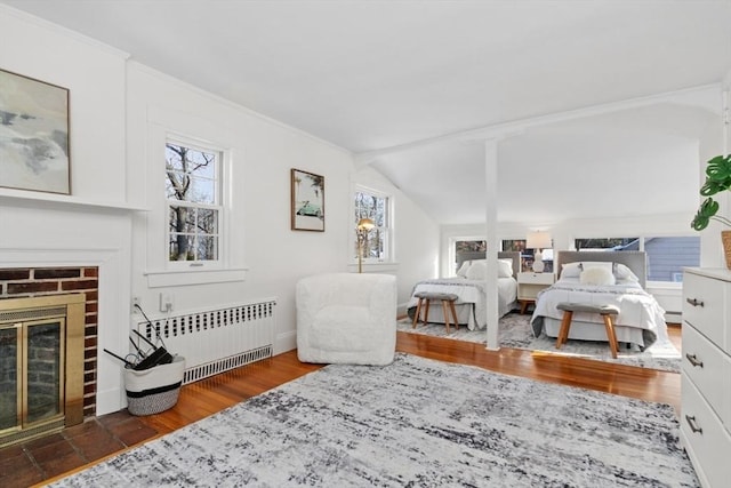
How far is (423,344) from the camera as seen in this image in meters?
3.96

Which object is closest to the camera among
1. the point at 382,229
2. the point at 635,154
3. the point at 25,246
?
the point at 25,246

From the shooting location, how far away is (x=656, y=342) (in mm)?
3820

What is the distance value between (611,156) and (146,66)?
4.88 m

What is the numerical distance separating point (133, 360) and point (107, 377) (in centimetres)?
17

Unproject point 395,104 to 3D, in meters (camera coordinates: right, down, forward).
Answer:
(0.28, -1.29, 3.24)

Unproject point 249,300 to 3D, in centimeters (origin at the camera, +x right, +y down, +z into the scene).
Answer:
(-111, 54, 334)

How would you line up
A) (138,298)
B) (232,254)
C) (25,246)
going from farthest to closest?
(232,254) → (138,298) → (25,246)

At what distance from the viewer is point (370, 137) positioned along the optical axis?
416 centimetres

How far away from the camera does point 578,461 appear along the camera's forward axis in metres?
1.75

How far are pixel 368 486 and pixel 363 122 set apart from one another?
3.19m

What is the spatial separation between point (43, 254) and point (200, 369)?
1.39 m

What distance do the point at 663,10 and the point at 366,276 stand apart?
9.18ft

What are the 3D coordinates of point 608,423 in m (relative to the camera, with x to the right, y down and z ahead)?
(1.48, 1.09, 2.13)

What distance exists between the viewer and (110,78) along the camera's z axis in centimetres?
240

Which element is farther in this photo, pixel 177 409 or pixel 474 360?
pixel 474 360

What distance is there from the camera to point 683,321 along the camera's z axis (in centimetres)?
187

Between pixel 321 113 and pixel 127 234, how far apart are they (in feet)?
6.62

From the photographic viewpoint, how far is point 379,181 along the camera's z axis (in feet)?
17.5

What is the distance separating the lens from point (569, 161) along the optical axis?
443 centimetres

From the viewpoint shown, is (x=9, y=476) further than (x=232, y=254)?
No

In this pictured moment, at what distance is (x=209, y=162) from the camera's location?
3248mm

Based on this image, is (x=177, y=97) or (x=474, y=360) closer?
(x=177, y=97)
